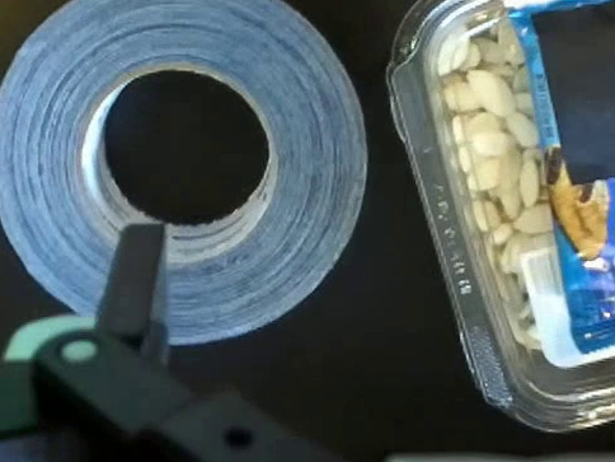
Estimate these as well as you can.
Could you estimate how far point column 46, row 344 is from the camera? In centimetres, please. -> about 11.6 centimetres
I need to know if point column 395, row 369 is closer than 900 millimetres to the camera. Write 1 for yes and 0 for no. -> 1
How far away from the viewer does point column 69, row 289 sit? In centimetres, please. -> about 39.0 centimetres
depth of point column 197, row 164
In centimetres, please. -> about 42.6 centimetres
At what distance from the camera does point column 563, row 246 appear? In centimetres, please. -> about 36.2 centimetres
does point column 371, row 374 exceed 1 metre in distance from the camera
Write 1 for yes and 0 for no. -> 0
